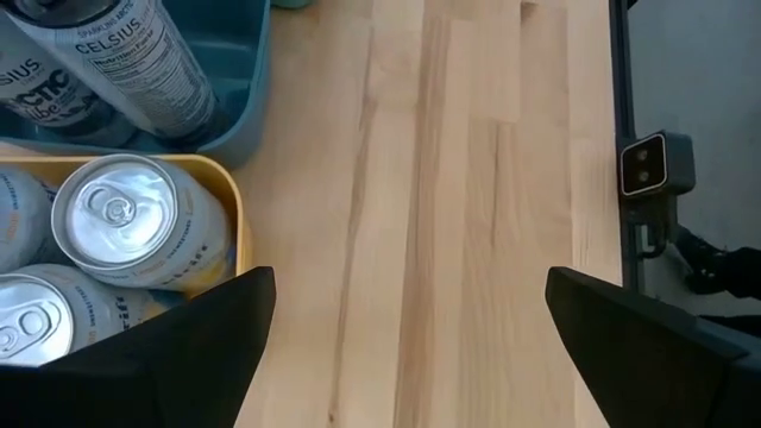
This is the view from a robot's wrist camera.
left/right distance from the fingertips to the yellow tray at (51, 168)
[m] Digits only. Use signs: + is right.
-0.201
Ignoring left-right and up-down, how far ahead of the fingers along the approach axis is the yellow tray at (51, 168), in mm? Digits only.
118
